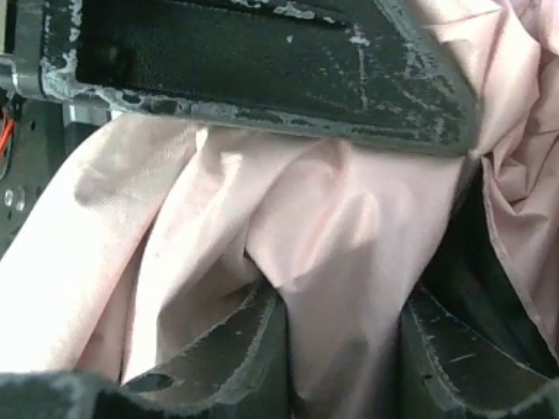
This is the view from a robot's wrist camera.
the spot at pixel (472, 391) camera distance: 7 cm
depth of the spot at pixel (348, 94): 11 cm
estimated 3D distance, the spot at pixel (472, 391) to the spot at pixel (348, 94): 6 cm
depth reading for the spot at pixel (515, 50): 12 cm
